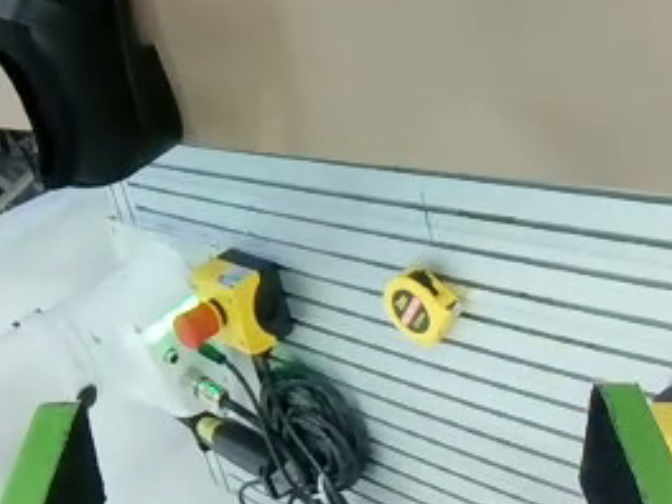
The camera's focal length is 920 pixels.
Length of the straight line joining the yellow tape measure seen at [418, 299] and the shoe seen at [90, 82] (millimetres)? 304 millimetres
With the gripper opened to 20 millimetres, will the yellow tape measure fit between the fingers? no
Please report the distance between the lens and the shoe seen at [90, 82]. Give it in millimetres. 569 millimetres
